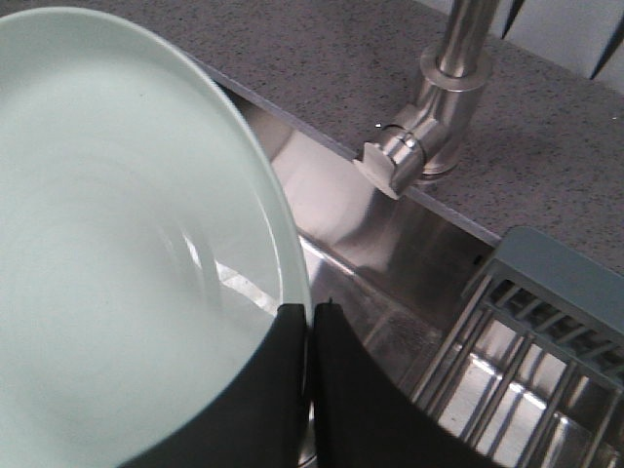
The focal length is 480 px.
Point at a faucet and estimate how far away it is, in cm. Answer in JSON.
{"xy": [414, 148], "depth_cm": 30.8}
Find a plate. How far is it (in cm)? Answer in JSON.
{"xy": [150, 251], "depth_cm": 16.1}
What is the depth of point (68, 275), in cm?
16.7
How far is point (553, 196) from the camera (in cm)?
36.0
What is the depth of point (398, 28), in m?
0.44
